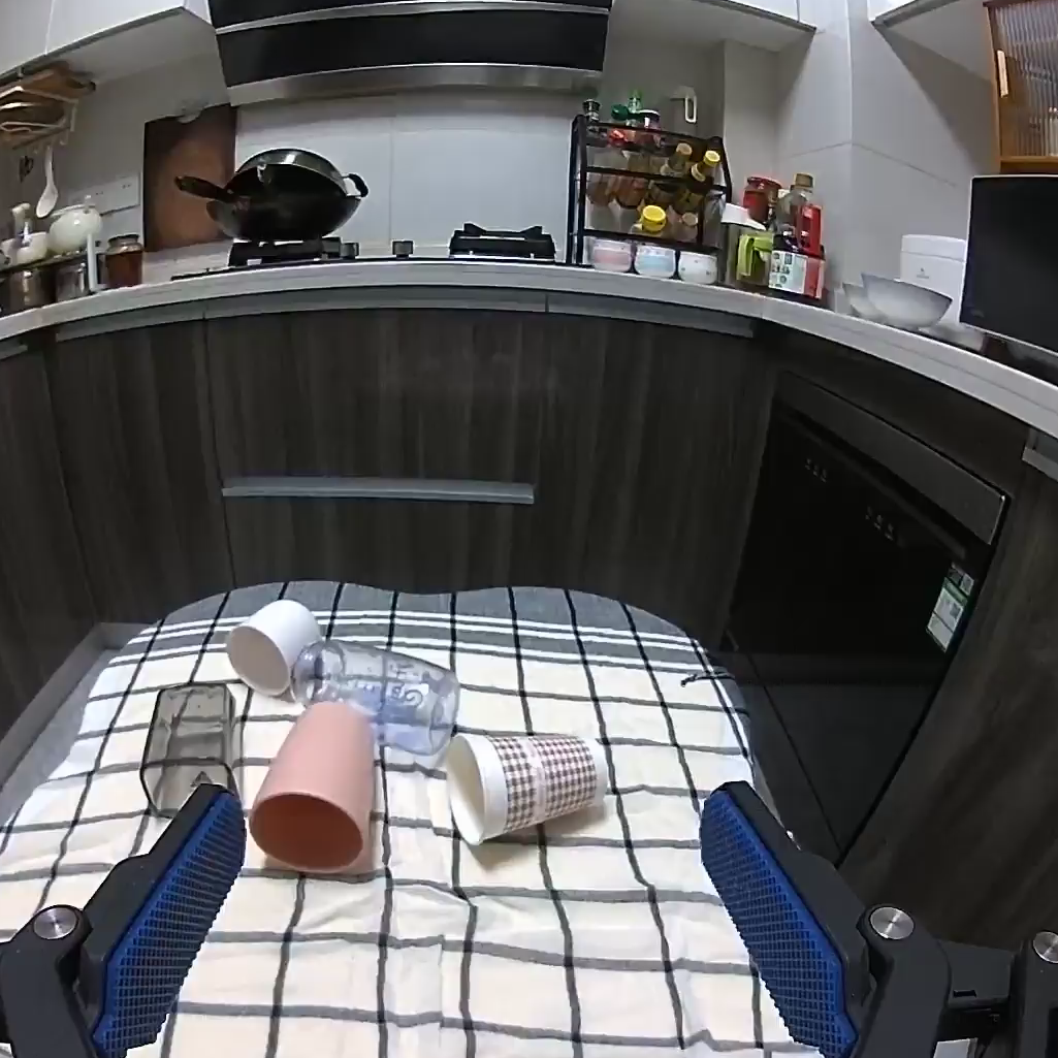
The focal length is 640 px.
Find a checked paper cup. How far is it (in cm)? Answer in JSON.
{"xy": [525, 781], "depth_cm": 38.5}
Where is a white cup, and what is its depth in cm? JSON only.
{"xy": [273, 644], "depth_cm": 50.2}
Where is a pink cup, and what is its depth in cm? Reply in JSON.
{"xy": [314, 792], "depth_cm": 34.9}
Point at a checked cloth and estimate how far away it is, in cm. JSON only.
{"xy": [463, 993], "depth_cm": 31.0}
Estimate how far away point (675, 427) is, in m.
1.047
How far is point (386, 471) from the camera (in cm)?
111.7
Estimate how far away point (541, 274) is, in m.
0.906
